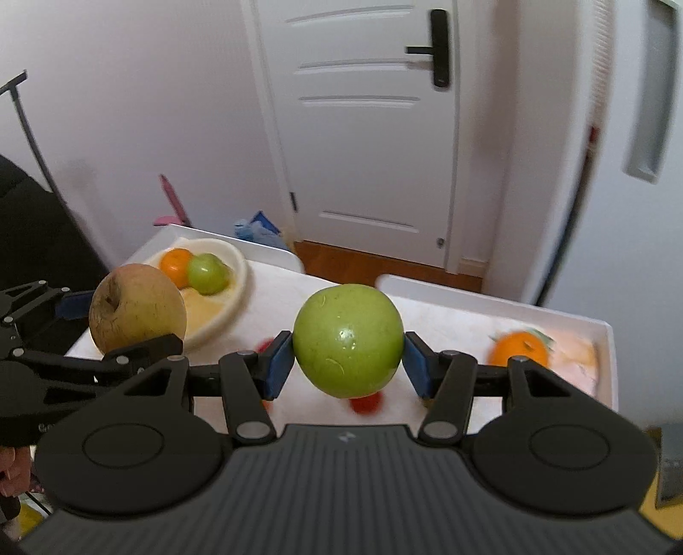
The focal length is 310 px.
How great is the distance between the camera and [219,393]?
0.287 ft

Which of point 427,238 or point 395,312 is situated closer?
point 395,312

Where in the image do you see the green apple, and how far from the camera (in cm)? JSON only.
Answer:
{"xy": [348, 342], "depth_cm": 11.8}

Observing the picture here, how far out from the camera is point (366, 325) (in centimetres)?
12.1

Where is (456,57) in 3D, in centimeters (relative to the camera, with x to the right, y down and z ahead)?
(35.9, -66.2, 83.1)

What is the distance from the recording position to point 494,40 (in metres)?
0.734

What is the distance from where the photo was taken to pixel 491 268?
109.2 centimetres

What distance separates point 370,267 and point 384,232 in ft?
0.604

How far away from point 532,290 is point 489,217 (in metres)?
0.904

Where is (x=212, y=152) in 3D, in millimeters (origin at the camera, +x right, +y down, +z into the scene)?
(-508, -416, 1087)

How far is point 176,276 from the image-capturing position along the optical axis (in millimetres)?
387

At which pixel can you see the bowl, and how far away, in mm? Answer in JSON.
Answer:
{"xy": [231, 299], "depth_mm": 351}

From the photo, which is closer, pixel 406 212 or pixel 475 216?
pixel 475 216

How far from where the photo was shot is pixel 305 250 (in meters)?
1.674

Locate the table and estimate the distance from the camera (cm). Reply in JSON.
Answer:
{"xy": [448, 316], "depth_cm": 33.3}

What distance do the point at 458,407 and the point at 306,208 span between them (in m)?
1.544

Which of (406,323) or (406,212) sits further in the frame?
(406,212)

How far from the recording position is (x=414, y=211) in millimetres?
1316

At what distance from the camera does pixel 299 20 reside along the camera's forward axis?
93.6 cm

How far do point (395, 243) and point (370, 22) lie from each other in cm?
96.8
